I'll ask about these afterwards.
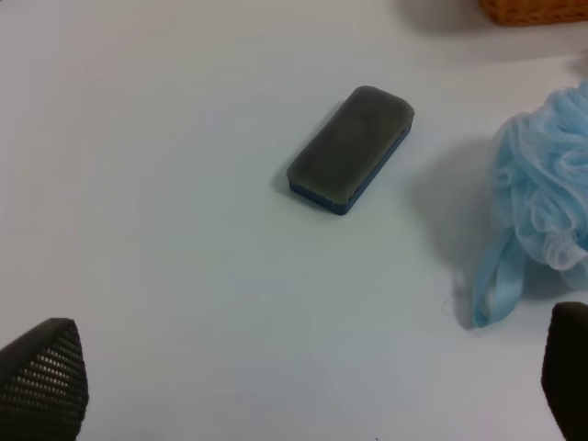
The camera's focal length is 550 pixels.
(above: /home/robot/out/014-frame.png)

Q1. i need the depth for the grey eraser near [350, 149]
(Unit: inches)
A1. 13.8 inches

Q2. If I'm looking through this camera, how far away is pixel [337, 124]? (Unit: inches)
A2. 14.3 inches

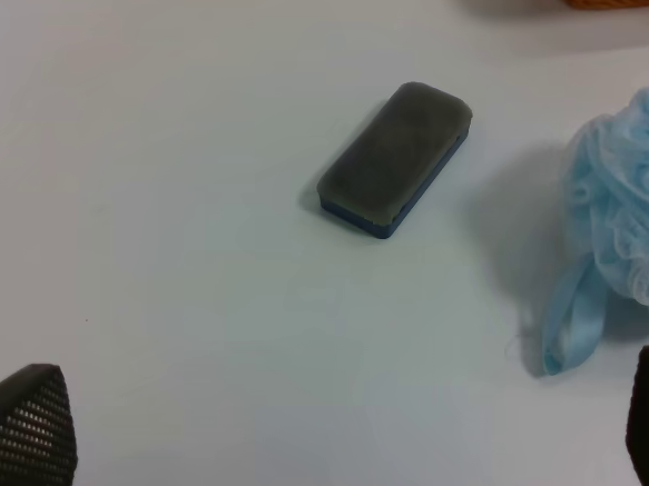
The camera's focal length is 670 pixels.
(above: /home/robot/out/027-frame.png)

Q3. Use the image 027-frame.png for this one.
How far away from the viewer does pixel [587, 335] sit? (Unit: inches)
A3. 10.5 inches

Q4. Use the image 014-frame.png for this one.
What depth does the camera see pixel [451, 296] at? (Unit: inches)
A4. 12.3 inches

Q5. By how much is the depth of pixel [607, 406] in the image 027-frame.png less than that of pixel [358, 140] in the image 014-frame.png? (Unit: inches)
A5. 3.3 inches

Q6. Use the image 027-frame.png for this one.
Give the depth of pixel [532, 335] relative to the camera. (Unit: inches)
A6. 11.4 inches

